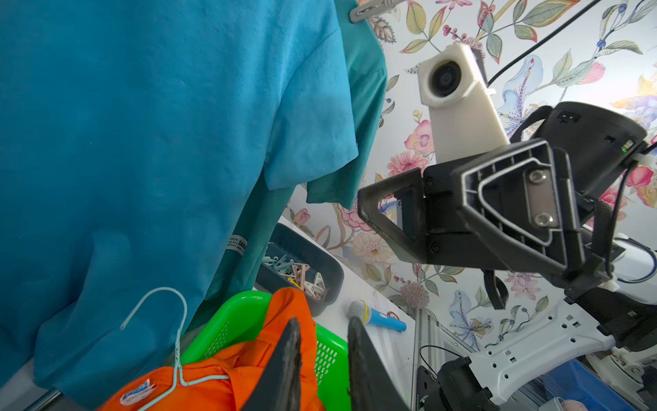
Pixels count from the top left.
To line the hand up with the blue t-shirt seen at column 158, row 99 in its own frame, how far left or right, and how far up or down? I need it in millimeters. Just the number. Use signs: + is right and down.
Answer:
(-160, -70)
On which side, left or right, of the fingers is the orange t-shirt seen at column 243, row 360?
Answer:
left
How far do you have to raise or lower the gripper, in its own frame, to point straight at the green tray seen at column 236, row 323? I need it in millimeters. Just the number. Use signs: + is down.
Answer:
243
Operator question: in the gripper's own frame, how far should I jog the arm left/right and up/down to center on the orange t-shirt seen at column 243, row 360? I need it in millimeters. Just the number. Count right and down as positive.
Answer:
(-118, 253)
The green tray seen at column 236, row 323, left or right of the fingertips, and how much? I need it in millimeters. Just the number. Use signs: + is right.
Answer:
-143
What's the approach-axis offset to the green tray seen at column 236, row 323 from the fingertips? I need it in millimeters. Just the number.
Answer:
184
